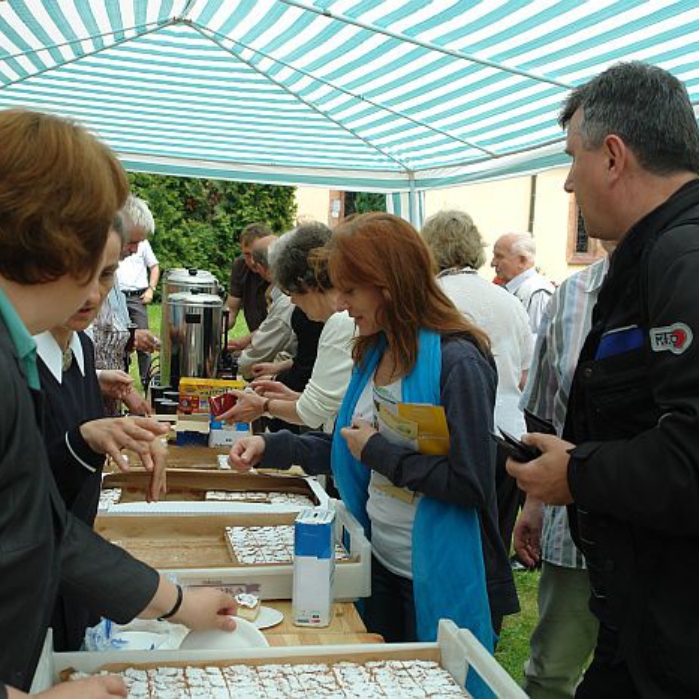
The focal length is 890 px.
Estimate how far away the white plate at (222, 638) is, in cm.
157.7
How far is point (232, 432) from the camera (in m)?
3.559
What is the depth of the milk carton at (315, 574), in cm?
195.6
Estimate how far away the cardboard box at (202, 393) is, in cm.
368.4
